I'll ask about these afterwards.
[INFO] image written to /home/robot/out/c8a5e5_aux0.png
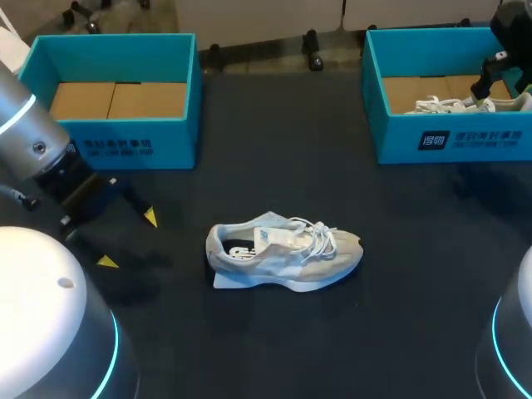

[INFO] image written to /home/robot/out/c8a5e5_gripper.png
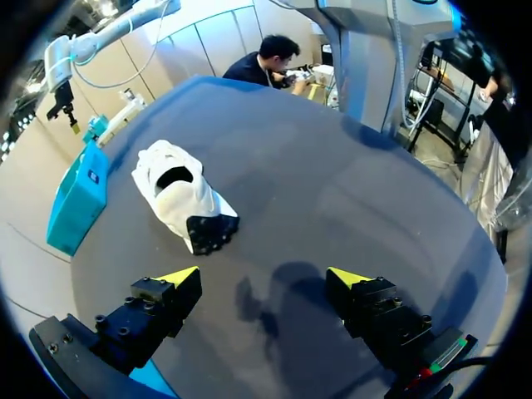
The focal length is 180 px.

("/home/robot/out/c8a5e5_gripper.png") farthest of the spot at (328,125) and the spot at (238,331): the spot at (328,125)
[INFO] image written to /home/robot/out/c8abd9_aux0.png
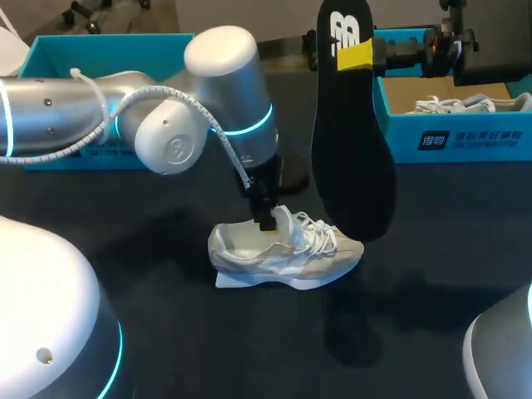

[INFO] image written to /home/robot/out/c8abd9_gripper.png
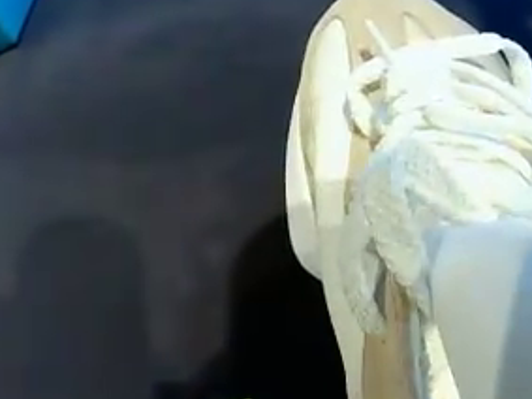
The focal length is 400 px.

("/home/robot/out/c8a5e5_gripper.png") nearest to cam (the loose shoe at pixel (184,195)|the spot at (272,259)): the loose shoe at pixel (184,195)
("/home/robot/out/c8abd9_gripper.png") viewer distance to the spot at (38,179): 19.9 centimeters
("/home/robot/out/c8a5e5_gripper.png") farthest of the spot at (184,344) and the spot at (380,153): the spot at (380,153)
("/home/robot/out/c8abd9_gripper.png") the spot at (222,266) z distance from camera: 17.1 centimeters
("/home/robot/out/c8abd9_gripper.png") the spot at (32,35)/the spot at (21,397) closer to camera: the spot at (21,397)
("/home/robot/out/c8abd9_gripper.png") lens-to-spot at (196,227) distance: 17.8 centimeters
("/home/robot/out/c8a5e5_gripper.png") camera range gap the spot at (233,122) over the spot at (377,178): 15.6 centimeters
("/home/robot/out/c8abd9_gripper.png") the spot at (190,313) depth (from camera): 16.6 centimeters
